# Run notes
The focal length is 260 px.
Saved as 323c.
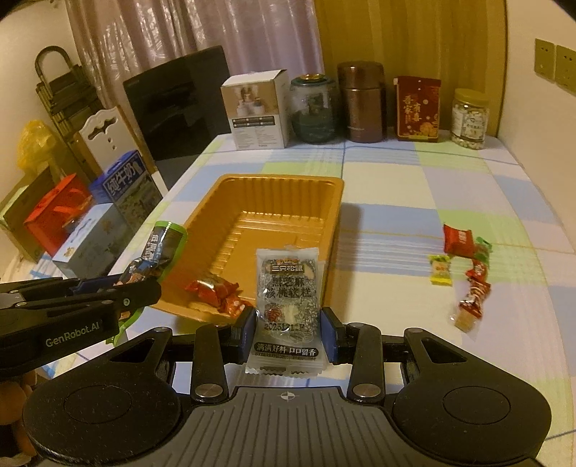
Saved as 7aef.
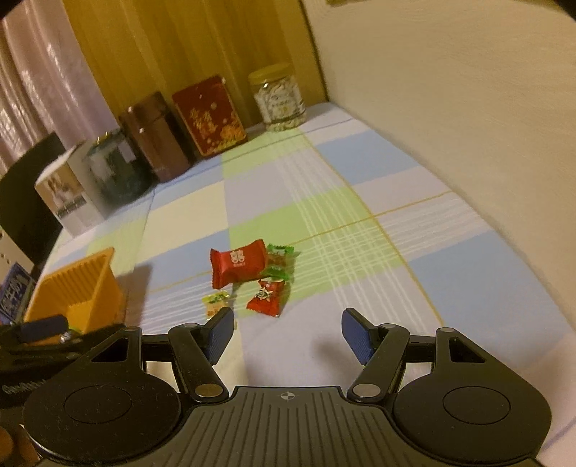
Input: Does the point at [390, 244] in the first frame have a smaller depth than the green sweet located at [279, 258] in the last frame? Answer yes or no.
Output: No
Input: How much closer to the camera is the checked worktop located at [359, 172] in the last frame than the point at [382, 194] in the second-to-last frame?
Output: 7.9 centimetres
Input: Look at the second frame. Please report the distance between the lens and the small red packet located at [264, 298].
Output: 25.2 centimetres
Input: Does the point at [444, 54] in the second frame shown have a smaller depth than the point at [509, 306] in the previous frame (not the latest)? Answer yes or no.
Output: Yes
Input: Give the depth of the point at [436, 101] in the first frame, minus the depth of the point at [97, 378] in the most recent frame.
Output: 42.4 centimetres
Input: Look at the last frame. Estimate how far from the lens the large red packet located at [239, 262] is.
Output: 27.9 centimetres
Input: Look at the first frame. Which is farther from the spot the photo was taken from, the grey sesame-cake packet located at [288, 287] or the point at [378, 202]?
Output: The point at [378, 202]
